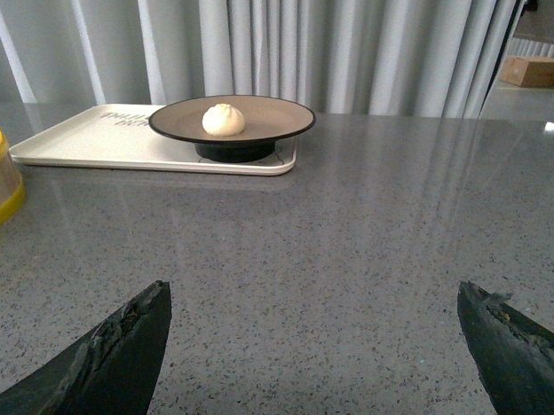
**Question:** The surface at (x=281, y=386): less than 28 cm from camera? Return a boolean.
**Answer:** true

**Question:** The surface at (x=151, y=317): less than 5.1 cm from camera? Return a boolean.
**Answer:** false

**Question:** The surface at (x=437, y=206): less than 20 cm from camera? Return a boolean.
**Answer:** false

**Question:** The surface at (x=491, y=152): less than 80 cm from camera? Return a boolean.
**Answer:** true

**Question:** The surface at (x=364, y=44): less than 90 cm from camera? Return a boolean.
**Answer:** true

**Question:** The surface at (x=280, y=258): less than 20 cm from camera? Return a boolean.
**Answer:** false

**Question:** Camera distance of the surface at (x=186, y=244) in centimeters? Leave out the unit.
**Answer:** 32

